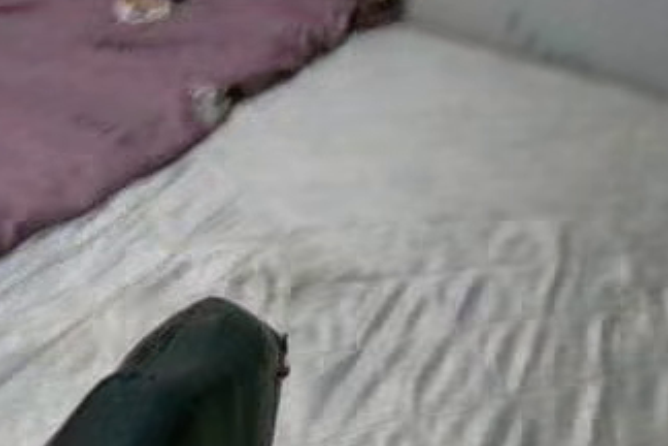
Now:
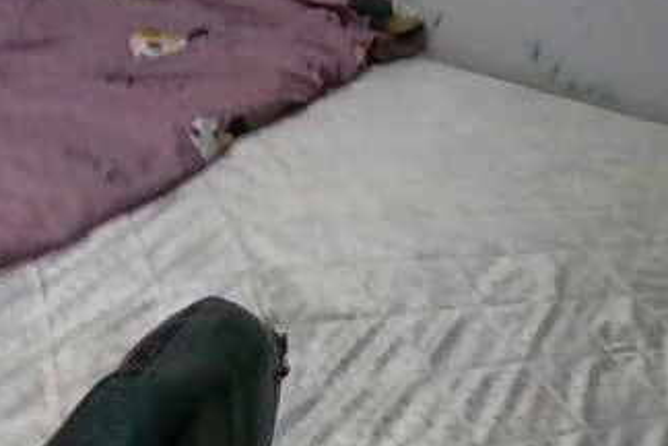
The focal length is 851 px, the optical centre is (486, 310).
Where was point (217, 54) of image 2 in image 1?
[203, 21]
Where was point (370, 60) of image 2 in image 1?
[351, 28]
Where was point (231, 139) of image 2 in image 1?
[230, 106]
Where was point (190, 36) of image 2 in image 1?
[173, 1]
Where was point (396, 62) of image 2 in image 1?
[377, 30]
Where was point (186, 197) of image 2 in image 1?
[197, 163]
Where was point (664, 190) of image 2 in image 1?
[646, 156]
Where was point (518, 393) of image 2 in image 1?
[540, 346]
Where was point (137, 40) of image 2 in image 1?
[121, 5]
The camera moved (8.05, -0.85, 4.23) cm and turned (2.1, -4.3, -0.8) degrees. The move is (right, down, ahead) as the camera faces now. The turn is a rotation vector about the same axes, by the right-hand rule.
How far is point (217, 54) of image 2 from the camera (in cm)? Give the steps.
In image 1: (203, 21)
Lens distortion: small
With the camera's turn undone = (203, 21) rotated by (-2.1, 4.3, 0.8) degrees = (279, 58)
Disparity in x = 279 − 217 = 62 px
Pixels from centre = 279 − 486 = -207 px
Depth = (focal length × move right − pixels from centre × move ahead) / disparity = (851 × 8.05 − (-207) × 4.23) / 62 = (6850.55 − (-875.61)) / 62 = 7726.16 / 62 = 124.6 cm
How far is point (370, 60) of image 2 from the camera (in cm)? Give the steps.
In image 1: (351, 28)
Lens distortion: small
With the camera's turn undone = (351, 28) rotated by (-2.1, 4.3, 0.8) degrees = (421, 63)
Disparity in x = 421 − 370 = 51 px
Pixels from centre = 421 − 486 = -65 px
Depth = (focal length × move right − pixels from centre × move ahead) / disparity = (851 × 8.05 − (-65) × 4.23) / 51 = (6850.55 − (-274.95)) / 51 = 7125.5 / 51 = 139.7 cm
